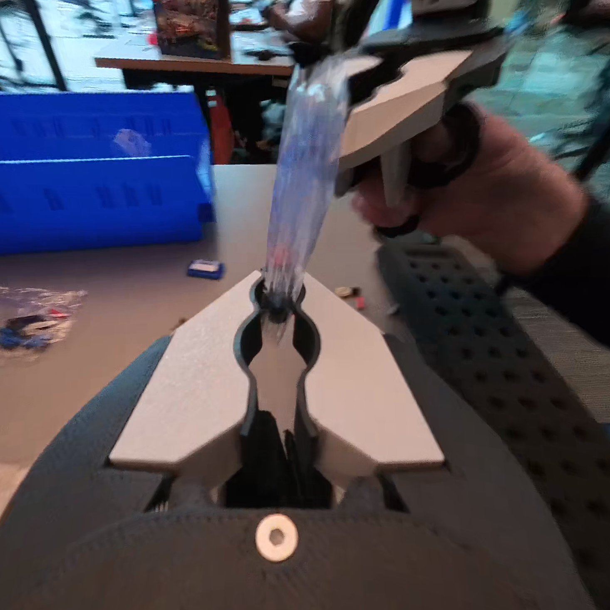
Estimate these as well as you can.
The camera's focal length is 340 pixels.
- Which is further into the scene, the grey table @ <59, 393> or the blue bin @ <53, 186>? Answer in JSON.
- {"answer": "blue bin"}
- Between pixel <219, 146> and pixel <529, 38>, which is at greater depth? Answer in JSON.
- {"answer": "pixel <529, 38>"}
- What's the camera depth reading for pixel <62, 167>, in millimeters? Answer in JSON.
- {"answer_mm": 279}
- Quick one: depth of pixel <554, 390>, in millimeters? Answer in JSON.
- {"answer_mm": 260}
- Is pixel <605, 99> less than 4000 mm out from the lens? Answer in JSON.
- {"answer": true}
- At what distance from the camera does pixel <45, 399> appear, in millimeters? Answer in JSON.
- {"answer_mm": 232}
